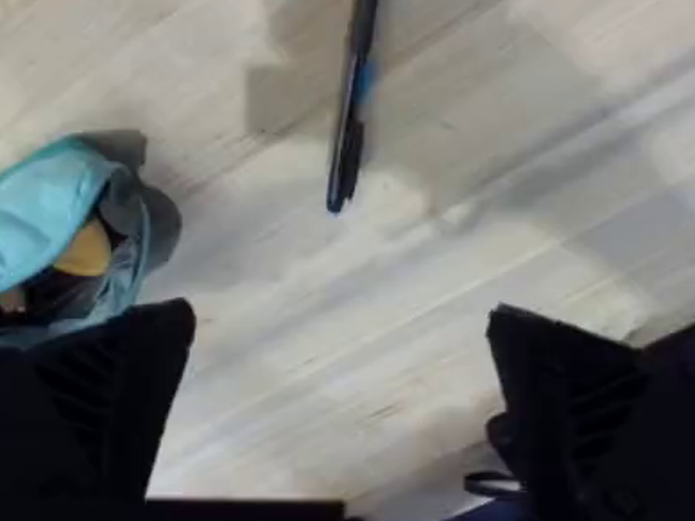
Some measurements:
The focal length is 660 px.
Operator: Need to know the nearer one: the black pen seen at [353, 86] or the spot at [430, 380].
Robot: the black pen seen at [353, 86]
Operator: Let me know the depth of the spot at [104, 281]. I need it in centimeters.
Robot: 38.0 centimeters
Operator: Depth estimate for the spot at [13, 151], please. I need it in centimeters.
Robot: 39.1 centimeters
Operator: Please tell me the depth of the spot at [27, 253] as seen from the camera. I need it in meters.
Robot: 0.328 meters
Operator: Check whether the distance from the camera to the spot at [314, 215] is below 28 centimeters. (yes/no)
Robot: no
